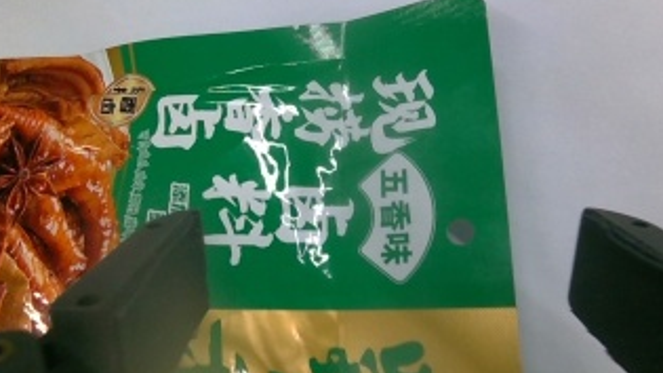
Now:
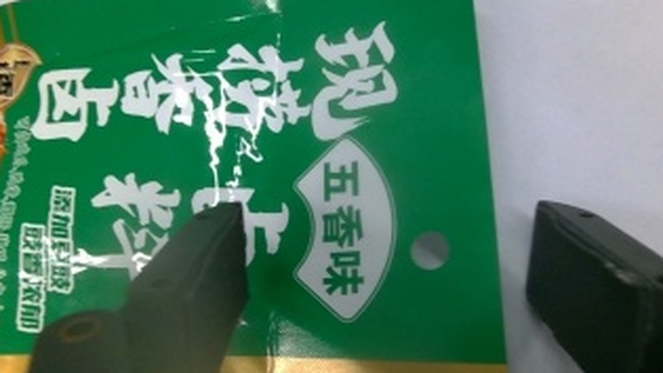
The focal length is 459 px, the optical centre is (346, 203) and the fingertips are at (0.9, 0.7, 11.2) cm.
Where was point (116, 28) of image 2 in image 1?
[217, 65]
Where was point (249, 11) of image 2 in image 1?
[320, 56]
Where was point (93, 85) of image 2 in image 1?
[201, 107]
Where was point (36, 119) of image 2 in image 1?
[155, 131]
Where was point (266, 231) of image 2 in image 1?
[336, 219]
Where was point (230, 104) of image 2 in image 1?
[308, 125]
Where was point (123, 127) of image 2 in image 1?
[225, 140]
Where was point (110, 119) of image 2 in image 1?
[215, 133]
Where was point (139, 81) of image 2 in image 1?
[238, 105]
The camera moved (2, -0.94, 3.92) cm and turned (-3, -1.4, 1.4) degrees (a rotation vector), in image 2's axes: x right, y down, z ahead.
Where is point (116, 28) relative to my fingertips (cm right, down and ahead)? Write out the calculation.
Match in image 1: (217, 65)
Lens distortion: small
Without the rotation = (217, 65) rotated by (3, 1.4, -1.4) degrees = (223, 42)
Parallax in x = 223 − 116 = 107 px
Pixels from centre = 223 − 346 = -123 px
Depth = (focal length × move right − pixels from centre × move ahead) ÷ parallax = (459 × 2 − (-123) × 3.92) ÷ 107 = (918 − (-482.16)) ÷ 107 = 1400.16 ÷ 107 = 13.1 cm
Right of the camera = (x − centre x) × depth ÷ focal length = (116 − 346) × 13.1 ÷ 459 = -6.6 cm
Down from the camera = (y − centre y) × depth ÷ focal length = (28 − 203) × 13.1 ÷ 459 = -5.0 cm
From the fingertips = (right, down, depth) − fingertips = (-6.6, -5.0, 13.1) − (0.9, 0.7, 11.2) = (-7.5, -5.7, 1.9) cm
Would closing now pinch that exact spot? no
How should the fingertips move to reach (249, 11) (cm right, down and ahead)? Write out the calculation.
Match in image 1: (320, 56)
Lens distortion: small
Without the rotation = (320, 56) rotated by (3, 1.4, -1.4) degrees = (327, 30)
Parallax in x = 327 − 249 = 78 px
Pixels from centre = 327 − 346 = -19 px
Depth = (focal length × move right − pixels from centre × move ahead) ÷ parallax = (459 × 2 − (-19) × 3.92) ÷ 78 = (918 − (-74.48)) ÷ 78 = 992.48 ÷ 78 = 12.7 cm
Right of the camera = (x − centre x) × depth ÷ focal length = (249 − 346) × 12.7 ÷ 459 = -2.7 cm
Down from the camera = (y − centre y) × depth ÷ focal length = (11 − 203) × 12.7 ÷ 459 = -5.3 cm
From the fingertips = (right, down, depth) − fingertips = (-2.7, -5.3, 12.7) − (0.9, 0.7, 11.2) = (-3.6, -6.0, 1.5) cm
Would closing now pinch that exact spot? no
